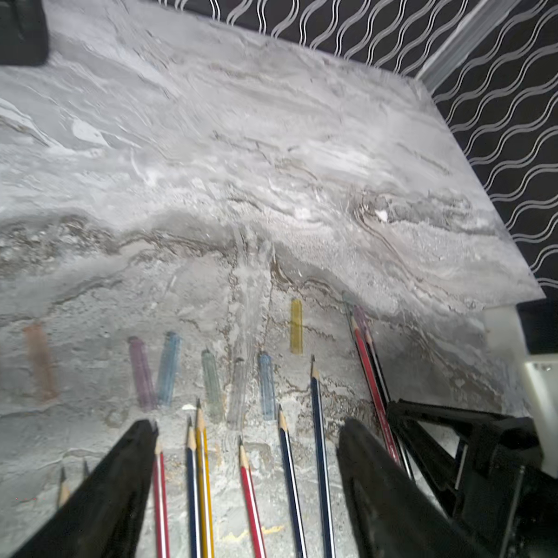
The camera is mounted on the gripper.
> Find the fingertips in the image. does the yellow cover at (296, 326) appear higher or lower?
Higher.
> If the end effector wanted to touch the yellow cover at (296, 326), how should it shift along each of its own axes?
1.7 in to the right, 3.5 in down, 6.7 in forward.
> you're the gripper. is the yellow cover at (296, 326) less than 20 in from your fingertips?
Yes.
